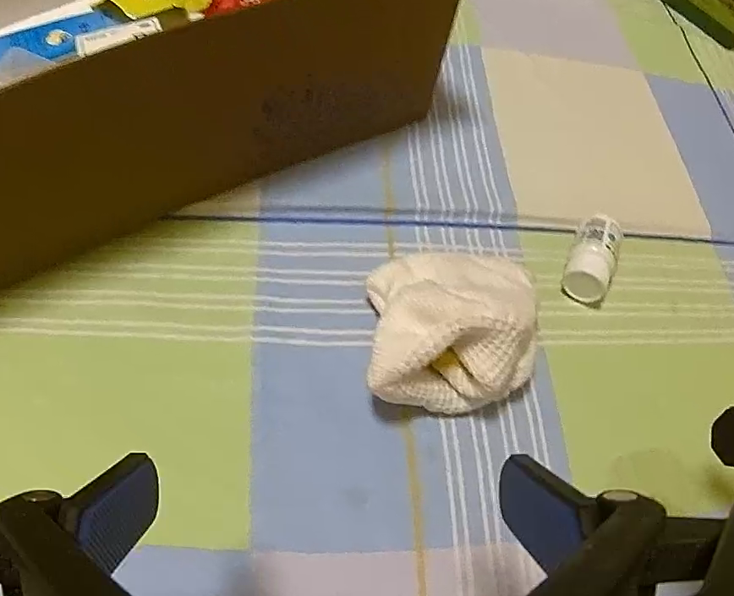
What depth would a depth sensor at the camera report for the crumpled white cloth seen at column 451, row 336? Use millimeters.
253 millimeters

Please tell me the depth of the small white bottle seen at column 591, row 260 as seen from the camera. Use millimeters.
321 millimeters

Hey, which is nearer the camera, pixel column 516, row 135 or the brown box seen at column 143, row 155?
the brown box seen at column 143, row 155

I want the depth gap: how far behind pixel column 586, row 511 is pixel column 57, row 440? Use millimeters.
149 millimeters

What's the distance from my viewpoint to pixel column 530, row 179? Use millimeters.
377 millimeters

the camera and pixel column 426, row 343 more than 100 millimeters apart?
yes

